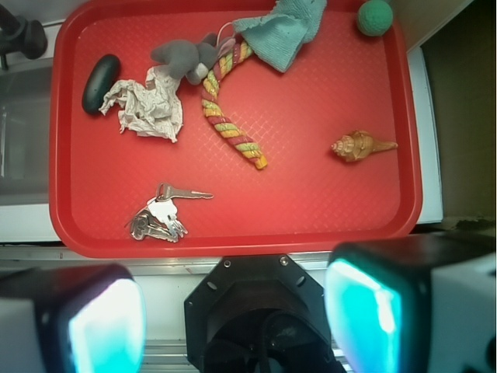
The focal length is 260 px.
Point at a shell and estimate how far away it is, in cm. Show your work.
Pixel: (359, 147)
Edge pixels: (359, 131), (367, 156)
Span in pixels = sqrt((367 - 359)**2 + (156 - 131)**2) = 26 px
Actual span ~ 2.9 cm
Distance from the camera = focal length * actual span / span in pixels = 260 * 2.9 / 26 = 29.0 cm
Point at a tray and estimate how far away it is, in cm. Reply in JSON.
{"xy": [234, 245], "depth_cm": 28.2}
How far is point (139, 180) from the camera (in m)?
0.299
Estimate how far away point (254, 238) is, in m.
0.290
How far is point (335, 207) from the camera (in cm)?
29.8
